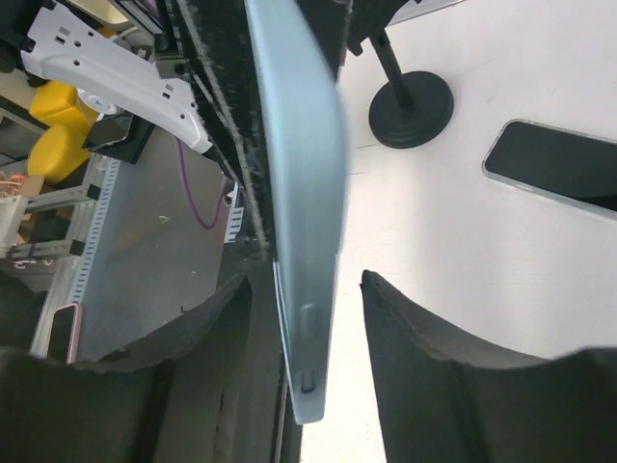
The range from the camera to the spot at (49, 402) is 4 centimeters.
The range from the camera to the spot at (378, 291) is 12 centimeters.
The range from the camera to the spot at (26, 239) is 93 centimeters.
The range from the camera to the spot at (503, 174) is 41 centimeters.
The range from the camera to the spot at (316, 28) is 10 centimeters.
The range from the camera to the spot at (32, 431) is 4 centimeters.
